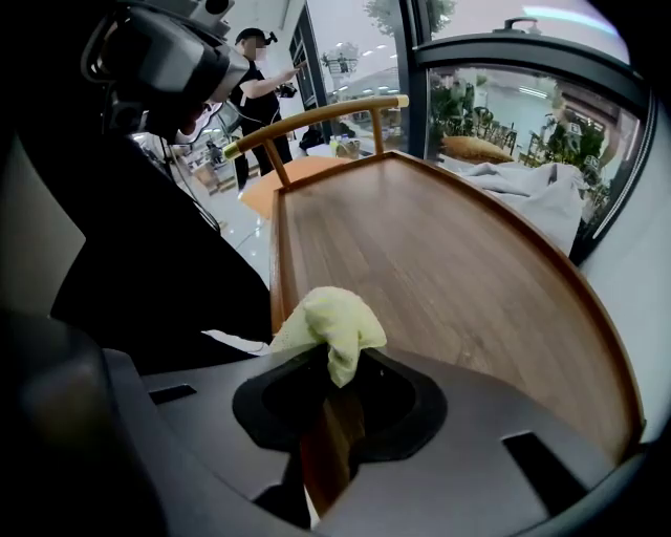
Q: Give me the range from the camera to the cloth at x=330, y=324. Roughly is fine. Don't use digits.
A: ninety-four millimetres
Q: The cloth at x=330, y=324 is how far from the spot at pixel x=381, y=190? Roughly is fine. Don't use digits.
A: two hundred twenty-six millimetres
Q: Distance, the spot at pixel x=370, y=176 to the spot at pixel x=388, y=322? Roughly is fine. Don't use digits.
A: two hundred sixty-eight millimetres
